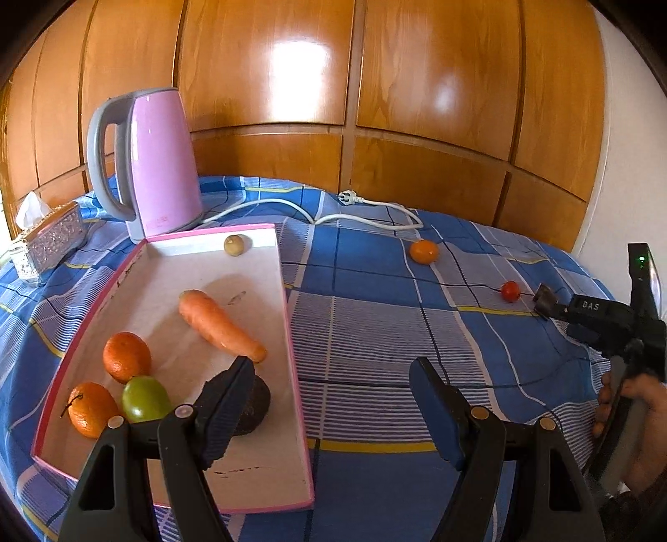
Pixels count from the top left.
How far is the carrot at 221,326 away from pixel 352,313?
Answer: From the carrot at 221,326 to pixel 352,313 it is 0.120 m.
What is the distance between the camera and the pink-rimmed tray at 269,316?
Answer: The depth of the pink-rimmed tray at 269,316 is 0.219 m.
Let me know the depth of the green fruit at 144,399.
Answer: Seen from the camera, the green fruit at 144,399 lies at a depth of 0.110 m.
For the log: distance between the green fruit at 144,399 and pixel 447,220?
Answer: The green fruit at 144,399 and pixel 447,220 sit about 0.546 m from each other.
Depth of pixel 352,313 from the viewer?
Answer: Pixel 352,313 sits 0.241 m from the camera.
camera to pixel 214,302 distance pls
Answer: Pixel 214,302 sits 0.191 m from the camera.
What's the camera's distance to the carrot at 221,326?
Answer: By my estimate, the carrot at 221,326 is 0.176 m from the camera.
Can you tell me whether pixel 277,194 or pixel 487,276 is closer to the camera?
Answer: In the depth comparison of pixel 277,194 and pixel 487,276, the closer one is pixel 487,276.
